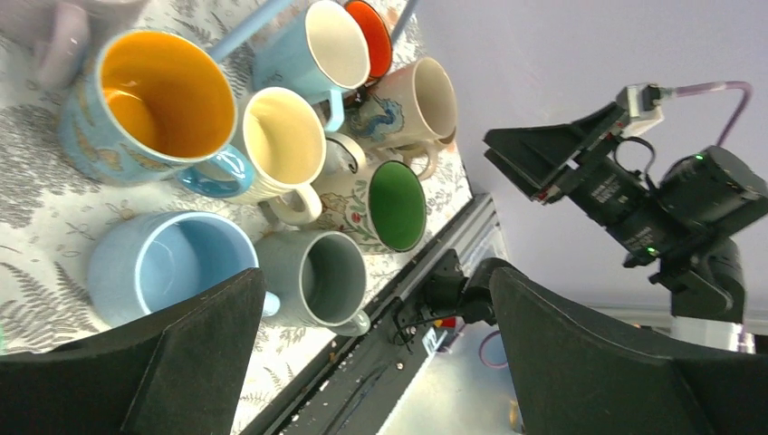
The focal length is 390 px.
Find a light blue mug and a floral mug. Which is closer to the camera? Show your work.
Light blue mug: at (171, 253), depth ~ 33.9 cm
Floral mug: at (388, 195), depth ~ 46.4 cm
Compare the depths: 33.9 < 46.4
Closer to the camera: light blue mug
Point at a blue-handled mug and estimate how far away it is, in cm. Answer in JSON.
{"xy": [148, 115], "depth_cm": 32.7}
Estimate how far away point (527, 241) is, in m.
0.870
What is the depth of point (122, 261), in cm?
25.8
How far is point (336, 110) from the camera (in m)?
0.376
